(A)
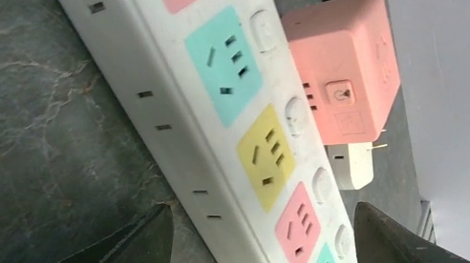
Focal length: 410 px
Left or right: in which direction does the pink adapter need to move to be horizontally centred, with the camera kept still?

left

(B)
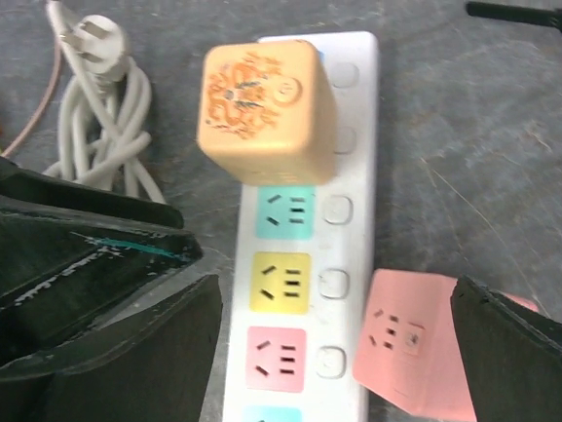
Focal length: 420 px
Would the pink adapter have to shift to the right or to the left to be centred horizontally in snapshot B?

left

